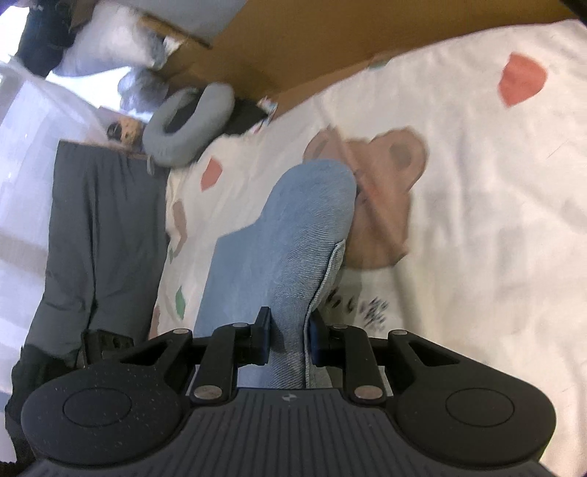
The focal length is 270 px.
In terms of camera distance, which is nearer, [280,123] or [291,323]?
[291,323]

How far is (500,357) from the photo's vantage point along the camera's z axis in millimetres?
125

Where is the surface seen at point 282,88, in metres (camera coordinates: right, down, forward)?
(-0.023, -0.398, 0.588)

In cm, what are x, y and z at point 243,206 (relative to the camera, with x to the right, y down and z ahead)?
(-8.3, -7.5, 45.9)

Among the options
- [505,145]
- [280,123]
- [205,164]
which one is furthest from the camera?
[205,164]

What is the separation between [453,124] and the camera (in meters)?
0.204

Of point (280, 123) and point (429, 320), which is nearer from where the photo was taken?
point (429, 320)

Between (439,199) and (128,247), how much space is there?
30.09 inches

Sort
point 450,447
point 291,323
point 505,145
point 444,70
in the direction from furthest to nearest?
point 444,70 > point 505,145 > point 291,323 > point 450,447

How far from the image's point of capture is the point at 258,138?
0.522 meters

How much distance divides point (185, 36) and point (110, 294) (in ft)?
2.456

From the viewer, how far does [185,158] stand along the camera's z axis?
0.615 m

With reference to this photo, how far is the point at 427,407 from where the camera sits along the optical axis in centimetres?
4.9

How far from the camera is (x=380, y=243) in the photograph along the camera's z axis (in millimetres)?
231

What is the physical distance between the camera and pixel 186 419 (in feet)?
0.155

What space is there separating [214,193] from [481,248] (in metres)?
0.495

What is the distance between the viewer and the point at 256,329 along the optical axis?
0.102 m

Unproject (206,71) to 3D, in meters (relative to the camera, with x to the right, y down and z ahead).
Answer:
(-0.220, -0.460, 0.568)

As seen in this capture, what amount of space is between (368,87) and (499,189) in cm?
24.5

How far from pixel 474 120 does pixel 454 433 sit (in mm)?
252

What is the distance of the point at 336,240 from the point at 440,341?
0.361 feet

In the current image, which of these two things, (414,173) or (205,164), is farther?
(205,164)

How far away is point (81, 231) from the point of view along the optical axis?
0.623 metres
